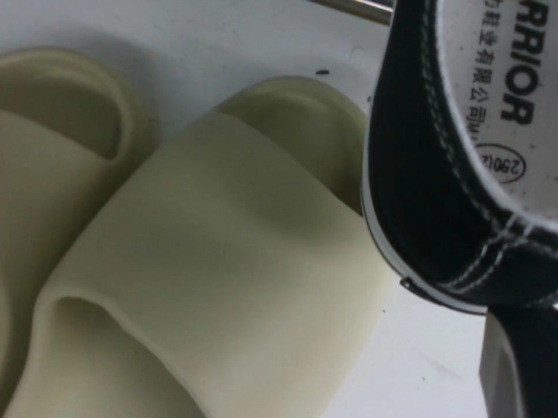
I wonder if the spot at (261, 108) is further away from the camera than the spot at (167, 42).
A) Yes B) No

B

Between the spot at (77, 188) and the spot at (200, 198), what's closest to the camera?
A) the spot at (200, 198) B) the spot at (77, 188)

A

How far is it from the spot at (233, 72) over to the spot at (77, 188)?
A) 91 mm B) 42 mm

A

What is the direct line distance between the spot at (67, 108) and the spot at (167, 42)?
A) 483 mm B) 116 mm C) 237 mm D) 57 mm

D

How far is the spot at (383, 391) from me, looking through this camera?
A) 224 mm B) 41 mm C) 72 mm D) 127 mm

A

